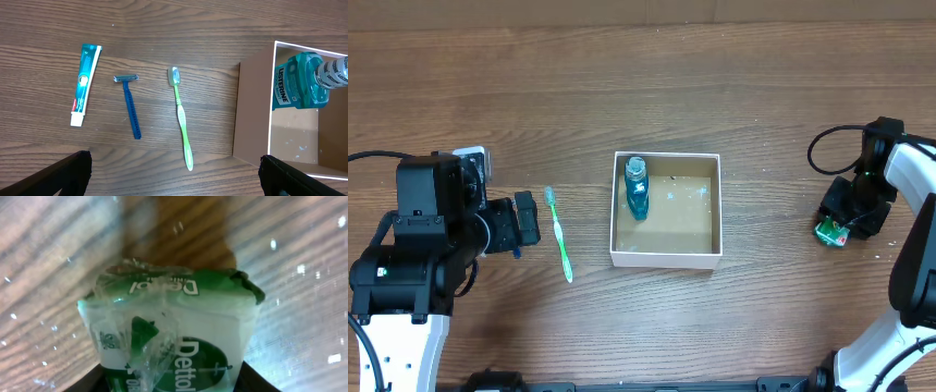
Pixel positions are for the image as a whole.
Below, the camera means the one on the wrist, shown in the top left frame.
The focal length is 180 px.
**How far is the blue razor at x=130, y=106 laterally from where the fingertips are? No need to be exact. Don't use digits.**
seventy-six millimetres left

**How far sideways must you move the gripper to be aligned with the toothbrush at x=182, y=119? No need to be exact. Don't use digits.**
fourteen millimetres right

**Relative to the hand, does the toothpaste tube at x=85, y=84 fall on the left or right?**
left

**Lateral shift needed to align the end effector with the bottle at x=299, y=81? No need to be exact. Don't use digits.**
one hundred sixty-nine millimetres right

